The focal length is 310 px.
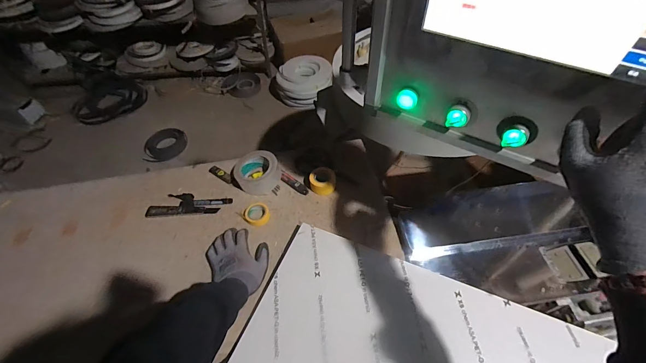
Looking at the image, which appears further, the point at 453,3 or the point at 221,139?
the point at 221,139

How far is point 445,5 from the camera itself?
0.344 m

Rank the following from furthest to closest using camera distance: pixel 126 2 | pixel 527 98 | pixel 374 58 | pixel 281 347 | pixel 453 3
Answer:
pixel 126 2
pixel 281 347
pixel 374 58
pixel 527 98
pixel 453 3

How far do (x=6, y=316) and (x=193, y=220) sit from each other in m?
0.540

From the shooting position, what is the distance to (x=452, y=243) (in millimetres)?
706

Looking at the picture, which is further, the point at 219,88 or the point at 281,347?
the point at 219,88

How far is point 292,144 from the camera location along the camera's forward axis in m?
2.434

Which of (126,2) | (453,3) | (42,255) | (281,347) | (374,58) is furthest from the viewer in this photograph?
(126,2)

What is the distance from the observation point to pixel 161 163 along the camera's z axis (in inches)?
84.46

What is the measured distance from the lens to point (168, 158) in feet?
7.167

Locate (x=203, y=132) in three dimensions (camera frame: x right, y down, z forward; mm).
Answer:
(-881, -361, 2313)

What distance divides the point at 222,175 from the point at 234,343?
1.411ft

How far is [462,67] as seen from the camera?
38.6cm

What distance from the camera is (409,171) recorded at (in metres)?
2.037

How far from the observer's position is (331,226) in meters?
0.748

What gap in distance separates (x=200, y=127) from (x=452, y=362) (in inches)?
87.79

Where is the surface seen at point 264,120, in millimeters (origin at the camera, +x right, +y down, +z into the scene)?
(-431, -447, 2300)

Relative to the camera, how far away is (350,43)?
470 millimetres

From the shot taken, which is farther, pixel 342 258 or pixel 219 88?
pixel 219 88

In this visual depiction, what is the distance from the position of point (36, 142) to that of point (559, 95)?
2737 millimetres

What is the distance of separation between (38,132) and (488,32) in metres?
2.686

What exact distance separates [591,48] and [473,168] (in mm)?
1042

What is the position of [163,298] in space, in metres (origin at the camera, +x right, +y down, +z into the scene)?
(-0.331, 0.242, 0.649)
